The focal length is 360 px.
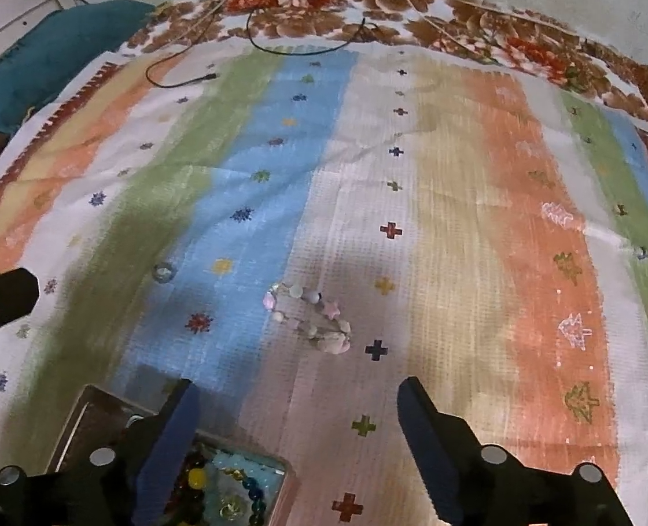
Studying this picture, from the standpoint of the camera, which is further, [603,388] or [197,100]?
[197,100]

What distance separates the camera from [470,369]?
0.245 m

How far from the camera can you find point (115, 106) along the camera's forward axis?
506 millimetres

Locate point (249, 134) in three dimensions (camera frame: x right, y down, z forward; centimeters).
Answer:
(-9.0, -16.2, 41.8)

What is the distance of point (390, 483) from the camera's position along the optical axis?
7.72 inches

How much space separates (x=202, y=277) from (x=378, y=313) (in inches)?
6.01

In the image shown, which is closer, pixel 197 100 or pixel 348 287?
pixel 348 287

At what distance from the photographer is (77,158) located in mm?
425

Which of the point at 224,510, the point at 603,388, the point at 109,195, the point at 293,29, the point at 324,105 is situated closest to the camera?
the point at 224,510

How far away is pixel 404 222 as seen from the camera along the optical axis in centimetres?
32.3

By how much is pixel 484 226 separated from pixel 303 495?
0.927 feet

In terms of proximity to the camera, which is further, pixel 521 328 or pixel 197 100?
pixel 197 100

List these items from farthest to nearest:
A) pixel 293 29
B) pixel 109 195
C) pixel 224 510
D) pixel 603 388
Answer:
pixel 293 29, pixel 109 195, pixel 603 388, pixel 224 510

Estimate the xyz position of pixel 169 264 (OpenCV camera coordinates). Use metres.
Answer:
(-0.142, -0.001, 0.306)

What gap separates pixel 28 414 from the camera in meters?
0.208

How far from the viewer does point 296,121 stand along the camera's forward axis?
1.415ft

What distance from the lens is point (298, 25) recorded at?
0.652m

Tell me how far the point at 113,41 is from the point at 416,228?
35.14 inches

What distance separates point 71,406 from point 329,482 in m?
0.215

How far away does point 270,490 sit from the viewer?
197mm

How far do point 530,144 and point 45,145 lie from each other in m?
0.778

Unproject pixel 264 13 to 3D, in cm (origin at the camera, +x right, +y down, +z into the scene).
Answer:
(-13.0, -60.6, 69.2)

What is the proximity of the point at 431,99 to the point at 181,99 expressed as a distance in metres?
0.377
